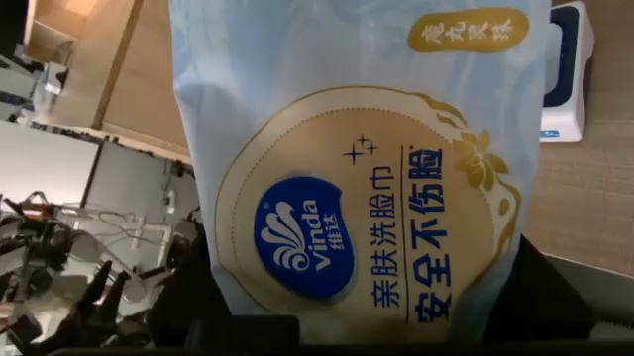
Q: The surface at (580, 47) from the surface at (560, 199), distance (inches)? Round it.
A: They're about 6 in apart.
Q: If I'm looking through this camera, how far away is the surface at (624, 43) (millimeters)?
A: Somewhere near 312 mm.
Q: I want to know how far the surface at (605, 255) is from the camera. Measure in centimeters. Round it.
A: 28 cm.
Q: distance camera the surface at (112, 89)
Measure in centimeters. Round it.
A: The camera is 69 cm from the surface at (112, 89).
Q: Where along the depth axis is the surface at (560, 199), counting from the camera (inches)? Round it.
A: About 12 in from the camera.
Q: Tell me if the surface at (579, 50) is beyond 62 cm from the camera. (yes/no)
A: no
